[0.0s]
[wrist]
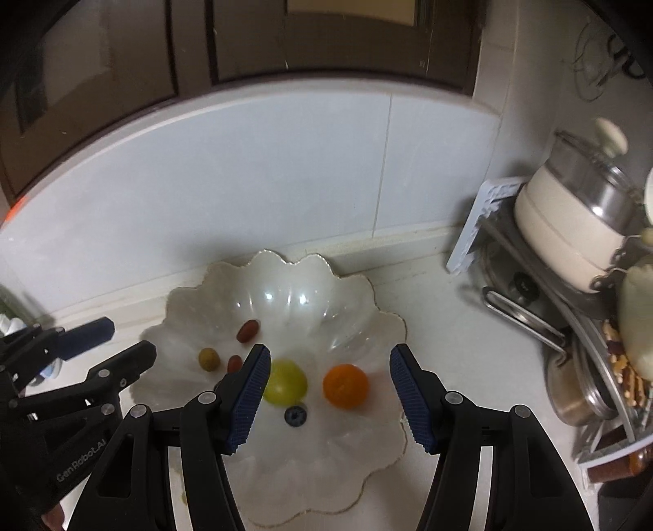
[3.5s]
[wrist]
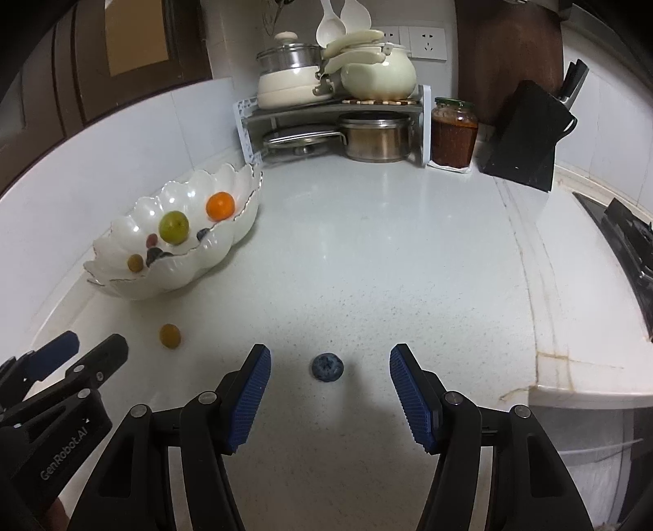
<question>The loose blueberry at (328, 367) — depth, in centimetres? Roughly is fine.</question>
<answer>Depth: 17 cm.</answer>
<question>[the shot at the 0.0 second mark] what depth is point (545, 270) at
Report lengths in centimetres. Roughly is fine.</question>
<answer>Point (545, 270) sits about 20 cm away.</answer>
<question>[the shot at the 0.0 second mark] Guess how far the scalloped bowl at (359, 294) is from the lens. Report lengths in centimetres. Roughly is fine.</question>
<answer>I'd estimate 27 cm.</answer>
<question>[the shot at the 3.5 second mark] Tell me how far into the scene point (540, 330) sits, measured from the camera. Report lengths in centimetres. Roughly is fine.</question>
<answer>About 17 cm from the camera.</answer>
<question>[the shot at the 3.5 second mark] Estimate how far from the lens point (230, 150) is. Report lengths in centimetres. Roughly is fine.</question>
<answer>I'd estimate 52 cm.</answer>
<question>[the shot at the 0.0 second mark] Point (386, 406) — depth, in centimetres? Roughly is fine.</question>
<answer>I'd estimate 21 cm.</answer>
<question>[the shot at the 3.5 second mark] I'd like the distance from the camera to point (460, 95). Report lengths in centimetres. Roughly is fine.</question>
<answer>40 cm from the camera.</answer>
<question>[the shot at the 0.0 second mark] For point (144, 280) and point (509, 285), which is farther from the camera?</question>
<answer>Point (509, 285) is more distant.</answer>
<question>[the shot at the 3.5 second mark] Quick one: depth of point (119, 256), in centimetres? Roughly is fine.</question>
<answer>Point (119, 256) sits about 28 cm away.</answer>
